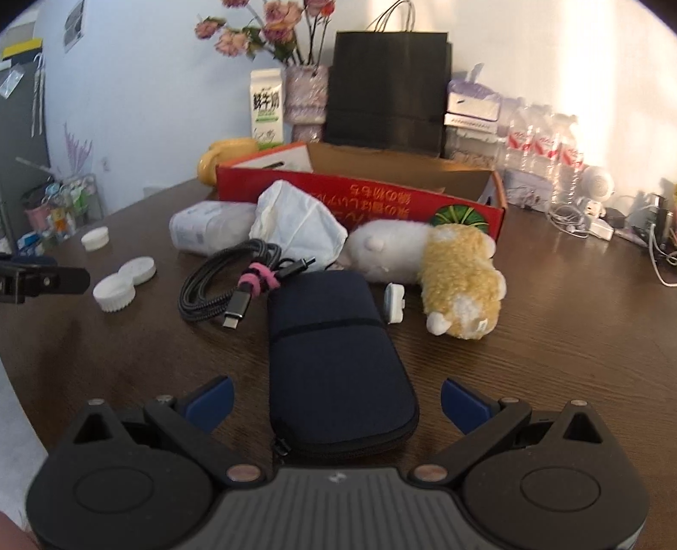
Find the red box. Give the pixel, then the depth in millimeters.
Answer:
[359,197], 304 millimeters

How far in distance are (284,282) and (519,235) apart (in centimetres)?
35.9

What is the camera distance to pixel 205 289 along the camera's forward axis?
251 millimetres

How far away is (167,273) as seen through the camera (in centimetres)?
27.9

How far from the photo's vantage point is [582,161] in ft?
1.670

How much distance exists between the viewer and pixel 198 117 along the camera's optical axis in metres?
0.936

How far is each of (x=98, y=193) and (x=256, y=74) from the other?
4.800ft

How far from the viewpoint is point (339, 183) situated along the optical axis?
30.5 cm

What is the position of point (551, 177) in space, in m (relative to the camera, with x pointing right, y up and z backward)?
(0.466, 0.227, -0.564)

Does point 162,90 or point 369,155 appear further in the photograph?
point 162,90

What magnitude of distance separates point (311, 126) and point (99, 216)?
1.598 meters

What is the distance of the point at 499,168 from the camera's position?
1.853 ft

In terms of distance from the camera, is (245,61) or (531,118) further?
(245,61)

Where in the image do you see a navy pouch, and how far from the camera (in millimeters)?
[333, 355], 158 millimeters

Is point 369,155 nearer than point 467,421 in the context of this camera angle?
No

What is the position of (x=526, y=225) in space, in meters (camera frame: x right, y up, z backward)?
(0.306, 0.088, -0.452)

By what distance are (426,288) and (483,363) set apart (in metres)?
0.065

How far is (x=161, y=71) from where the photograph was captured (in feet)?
2.967

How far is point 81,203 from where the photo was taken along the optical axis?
1.281 metres
